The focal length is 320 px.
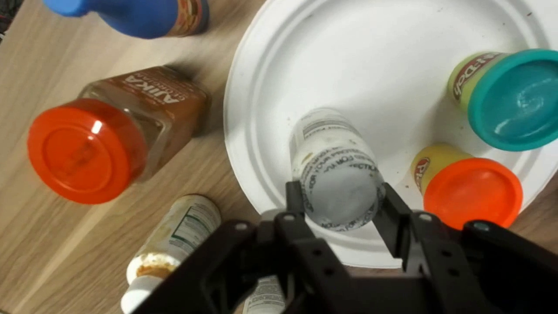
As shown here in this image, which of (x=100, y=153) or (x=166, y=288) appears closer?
(x=166, y=288)

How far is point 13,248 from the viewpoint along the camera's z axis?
295 mm

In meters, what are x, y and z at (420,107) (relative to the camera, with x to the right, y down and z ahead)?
(0.093, -0.035, 0.214)

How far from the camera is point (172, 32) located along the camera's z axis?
16.8 cm

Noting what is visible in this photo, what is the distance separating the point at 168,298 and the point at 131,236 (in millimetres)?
221

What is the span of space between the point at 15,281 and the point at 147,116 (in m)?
0.29

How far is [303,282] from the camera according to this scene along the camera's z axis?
0.289 feet

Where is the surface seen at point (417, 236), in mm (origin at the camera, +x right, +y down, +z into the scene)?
(47, 27, 109)

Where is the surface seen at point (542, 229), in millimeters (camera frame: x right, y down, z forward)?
(200, 54, 244)

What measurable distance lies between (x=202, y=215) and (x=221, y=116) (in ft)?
0.24

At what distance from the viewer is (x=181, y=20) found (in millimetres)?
165

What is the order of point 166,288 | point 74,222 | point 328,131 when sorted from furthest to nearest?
point 74,222
point 328,131
point 166,288

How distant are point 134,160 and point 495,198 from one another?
0.19 metres

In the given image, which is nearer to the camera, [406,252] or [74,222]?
[406,252]

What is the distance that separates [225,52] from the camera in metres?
0.21

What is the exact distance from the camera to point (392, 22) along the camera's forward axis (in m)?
0.20

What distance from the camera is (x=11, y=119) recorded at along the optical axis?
0.806 ft

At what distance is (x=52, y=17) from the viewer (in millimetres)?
214

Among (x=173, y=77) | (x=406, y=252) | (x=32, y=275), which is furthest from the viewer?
(x=32, y=275)

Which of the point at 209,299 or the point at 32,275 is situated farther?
the point at 32,275

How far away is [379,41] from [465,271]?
6.02 inches

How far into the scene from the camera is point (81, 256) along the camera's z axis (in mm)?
293

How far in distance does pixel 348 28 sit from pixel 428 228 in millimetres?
134
